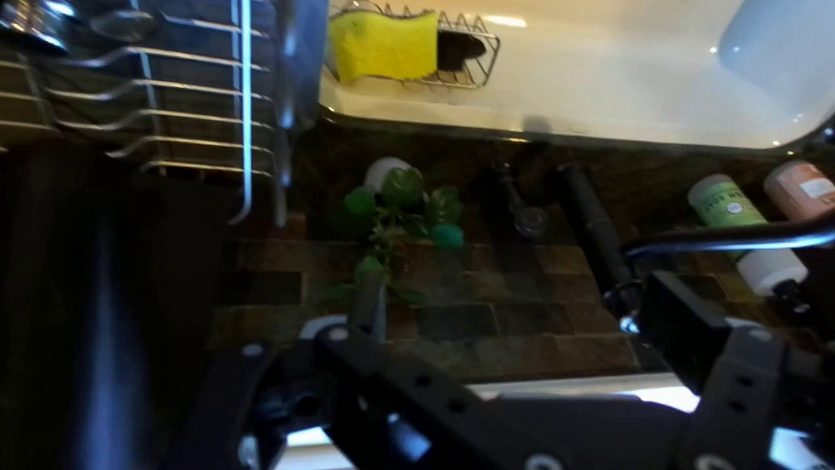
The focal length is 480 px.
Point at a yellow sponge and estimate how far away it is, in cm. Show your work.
Position in the image: (383, 46)
Endpoints: (332, 47), (436, 42)
Apparent size = sqrt((436 - 332)**2 + (47 - 42)**2) = 104 px
True size ~ 11.7 cm
Depth = focal length * true size / apparent size = 480 * 11.7 / 104 = 54.0 cm
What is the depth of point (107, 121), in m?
0.441
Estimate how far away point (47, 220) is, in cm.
38.9
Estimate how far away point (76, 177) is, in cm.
41.3
